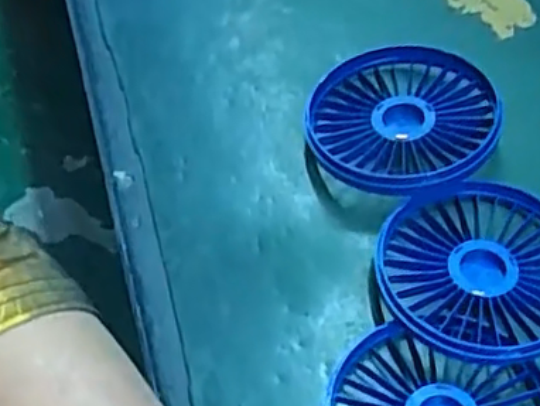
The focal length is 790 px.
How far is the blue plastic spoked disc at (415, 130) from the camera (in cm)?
36.2
